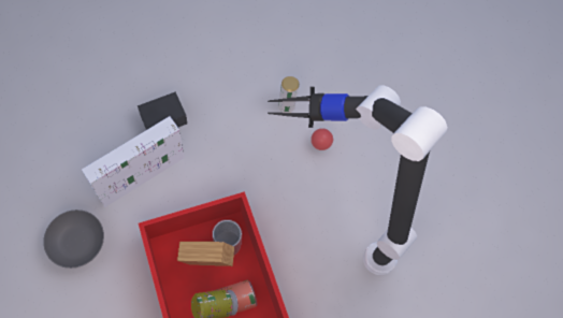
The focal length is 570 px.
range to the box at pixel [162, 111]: 1.7 m
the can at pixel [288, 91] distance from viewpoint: 1.7 m
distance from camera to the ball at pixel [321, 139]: 1.7 m
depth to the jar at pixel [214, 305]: 1.4 m
